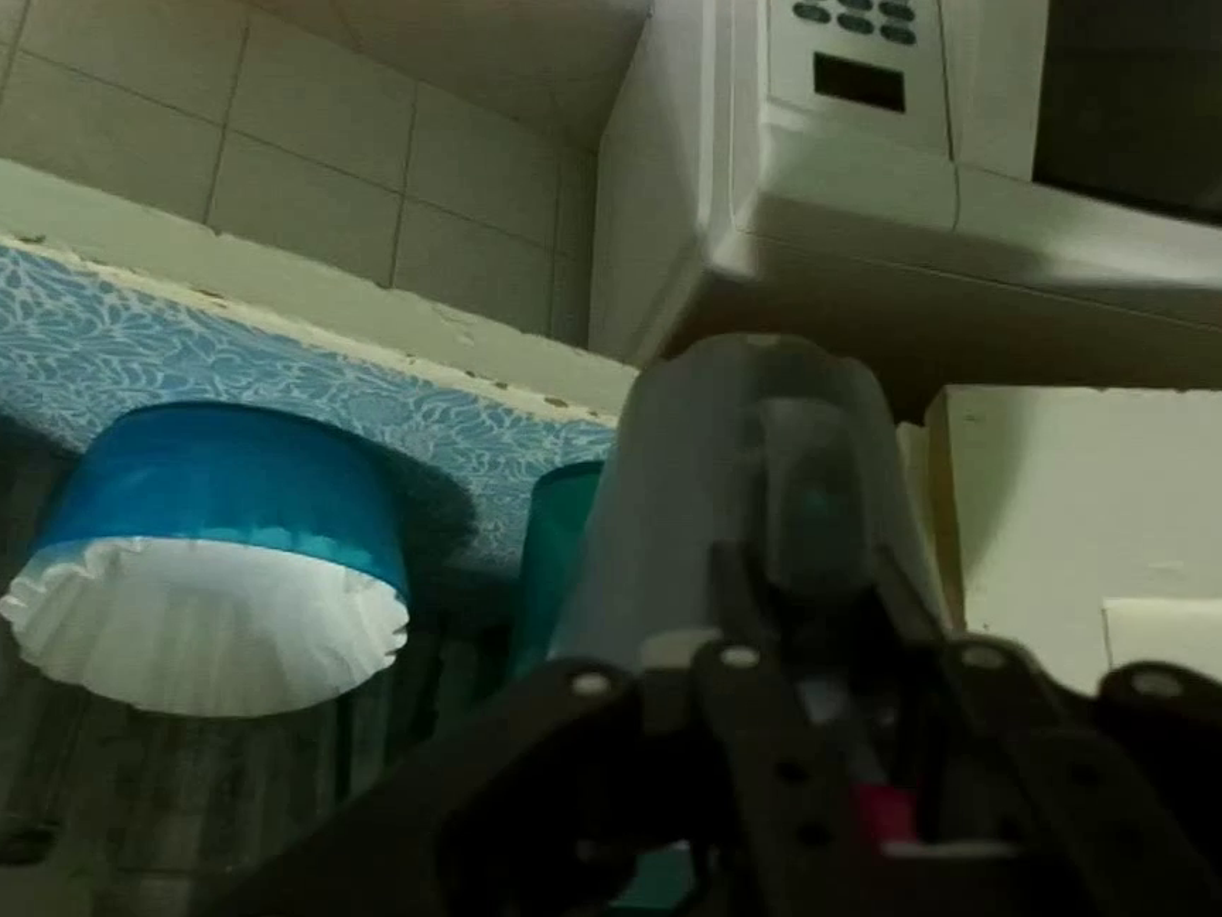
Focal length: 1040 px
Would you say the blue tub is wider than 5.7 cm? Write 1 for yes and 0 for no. 1
